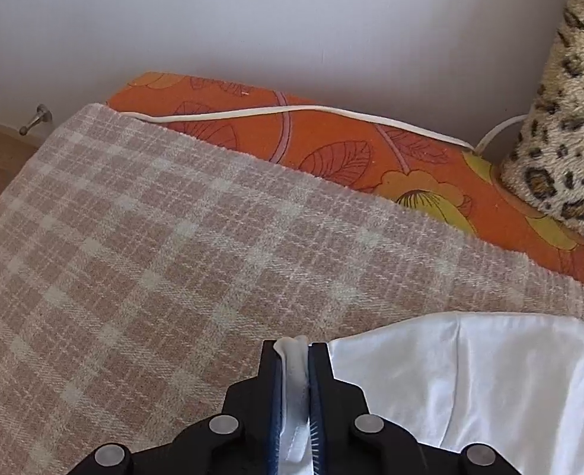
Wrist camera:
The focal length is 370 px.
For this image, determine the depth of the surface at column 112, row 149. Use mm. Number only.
248
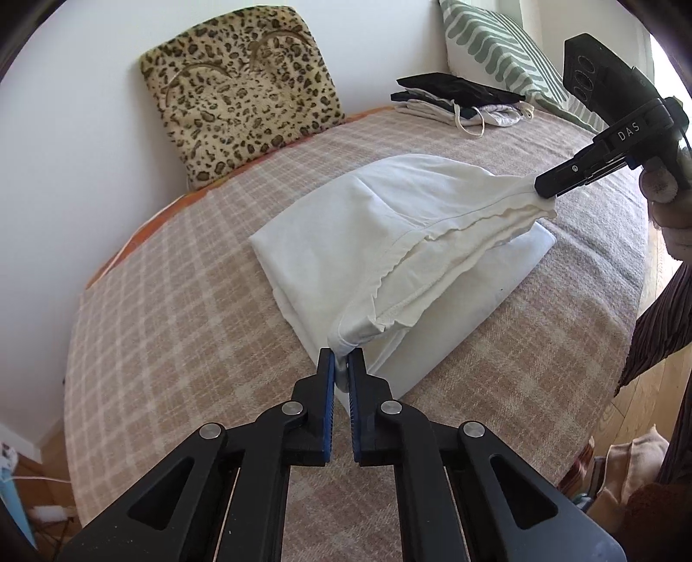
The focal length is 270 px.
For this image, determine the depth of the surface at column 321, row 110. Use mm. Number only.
477
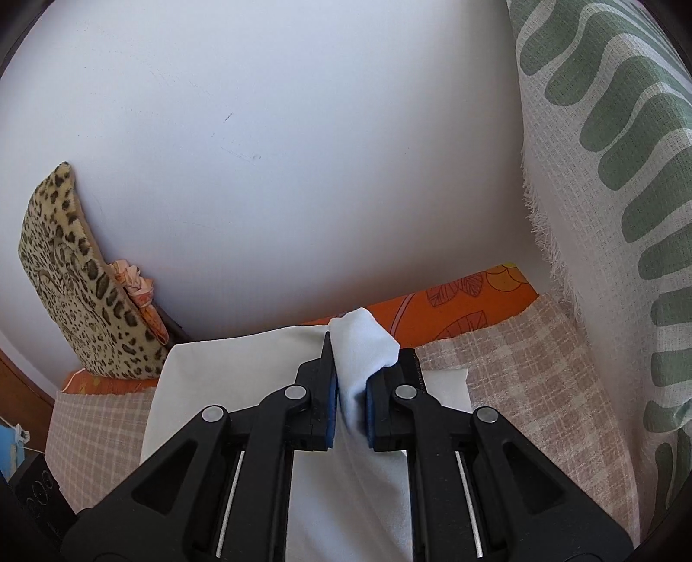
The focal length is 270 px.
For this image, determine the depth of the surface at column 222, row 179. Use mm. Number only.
252
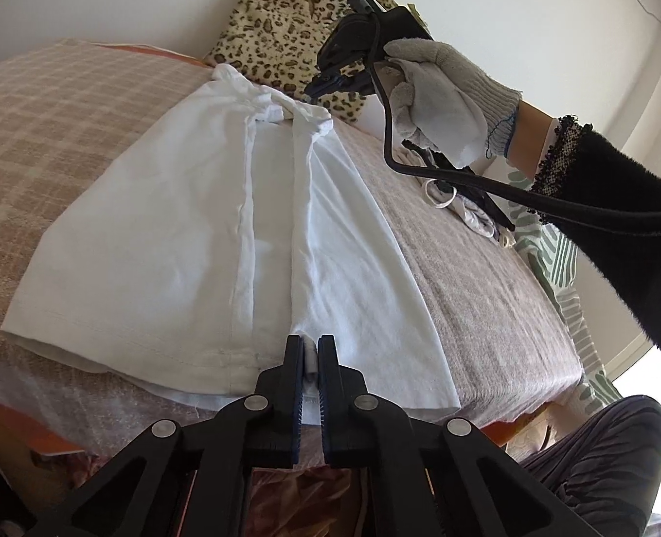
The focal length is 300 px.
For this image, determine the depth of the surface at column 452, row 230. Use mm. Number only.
430
